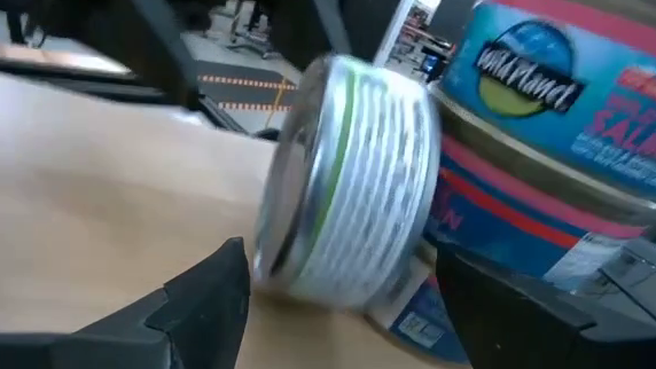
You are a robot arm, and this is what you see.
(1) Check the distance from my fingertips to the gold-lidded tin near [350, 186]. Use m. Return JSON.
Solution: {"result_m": 0.025}
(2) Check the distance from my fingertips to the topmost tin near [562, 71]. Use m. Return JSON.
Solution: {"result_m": 0.074}
